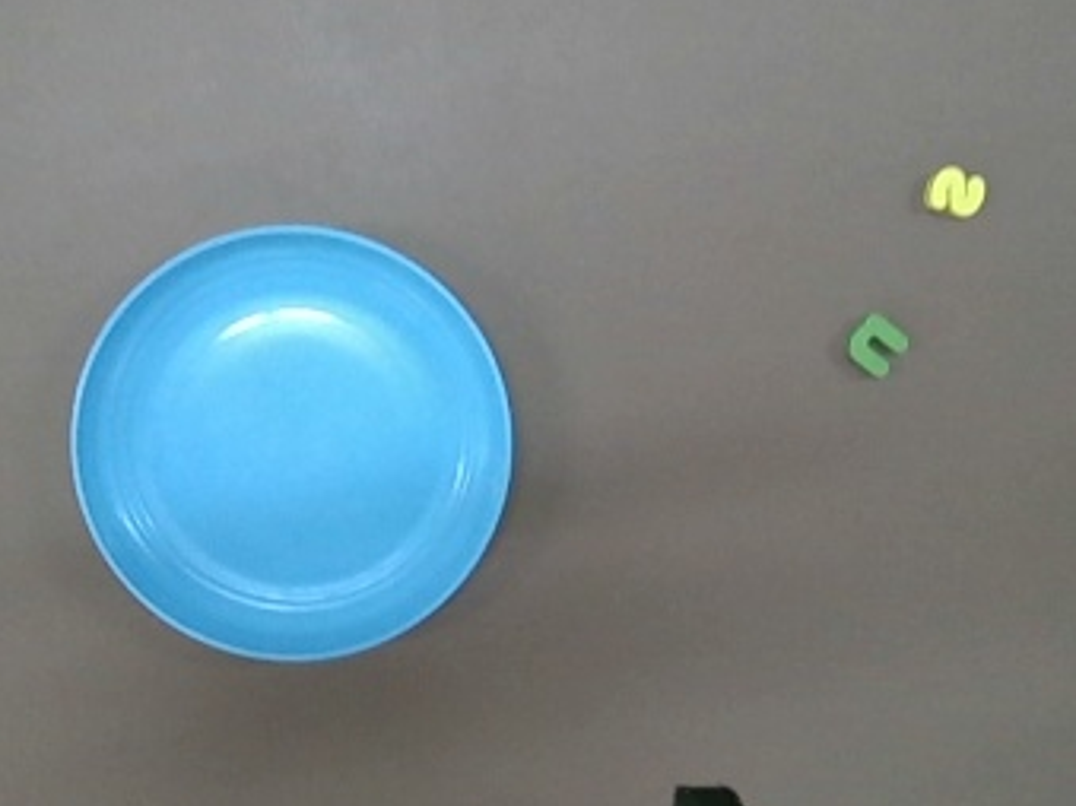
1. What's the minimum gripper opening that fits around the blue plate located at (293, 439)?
20 cm
